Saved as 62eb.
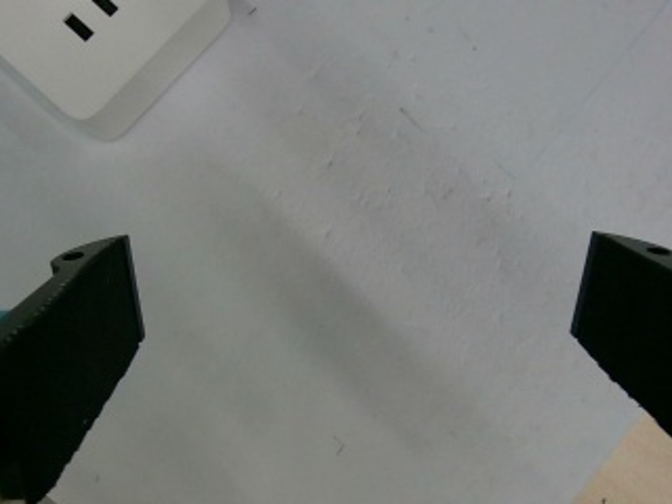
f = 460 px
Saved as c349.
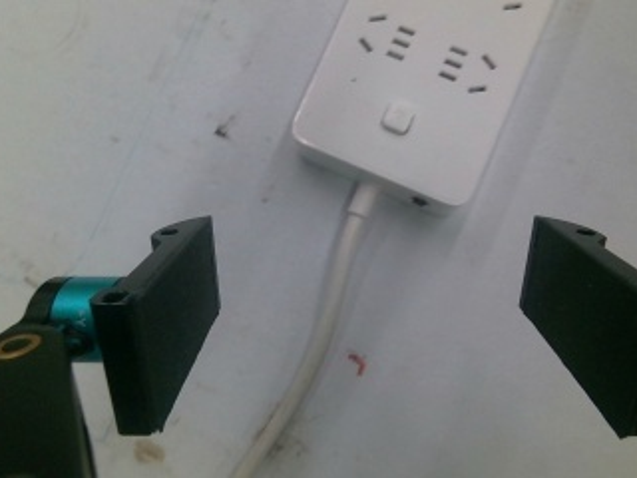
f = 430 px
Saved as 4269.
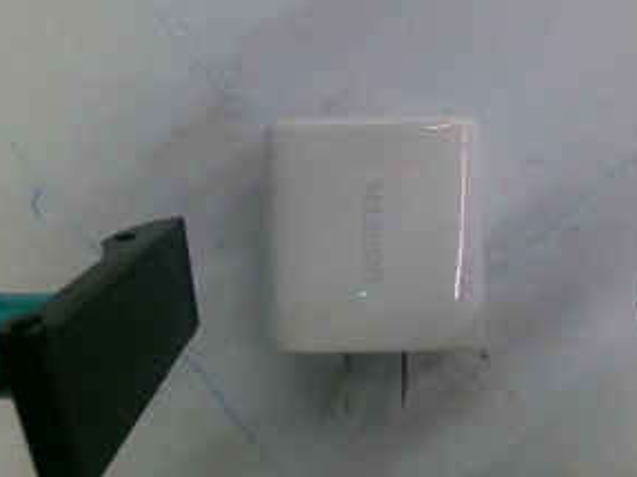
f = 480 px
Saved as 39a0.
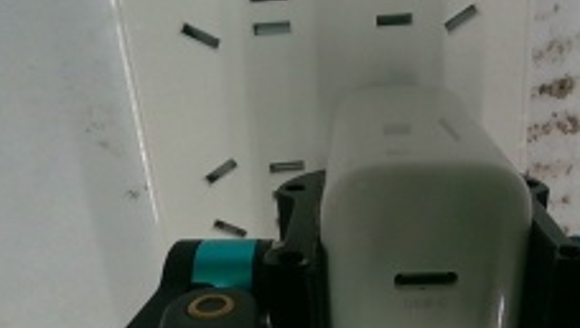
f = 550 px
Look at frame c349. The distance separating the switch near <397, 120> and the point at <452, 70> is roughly 35 millimetres.
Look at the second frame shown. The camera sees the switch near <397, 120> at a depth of 188 millimetres.
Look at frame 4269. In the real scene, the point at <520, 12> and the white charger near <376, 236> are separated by 76 millimetres, point to point.
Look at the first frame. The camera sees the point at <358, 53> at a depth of 217 millimetres.
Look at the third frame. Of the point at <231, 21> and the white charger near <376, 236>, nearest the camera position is the white charger near <376, 236>.
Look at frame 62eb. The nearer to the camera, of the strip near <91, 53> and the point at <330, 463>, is the strip near <91, 53>.
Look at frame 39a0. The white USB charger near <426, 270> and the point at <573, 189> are 101 millimetres apart.
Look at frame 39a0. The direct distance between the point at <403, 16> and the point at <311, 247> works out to 58 millimetres.
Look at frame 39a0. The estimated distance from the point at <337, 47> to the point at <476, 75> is 31 millimetres.
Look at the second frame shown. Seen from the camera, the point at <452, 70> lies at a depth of 191 millimetres.
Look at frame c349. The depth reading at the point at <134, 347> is 71 millimetres.
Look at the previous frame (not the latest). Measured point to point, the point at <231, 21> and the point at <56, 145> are 57 millimetres apart.
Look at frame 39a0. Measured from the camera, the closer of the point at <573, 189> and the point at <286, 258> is the point at <286, 258>.
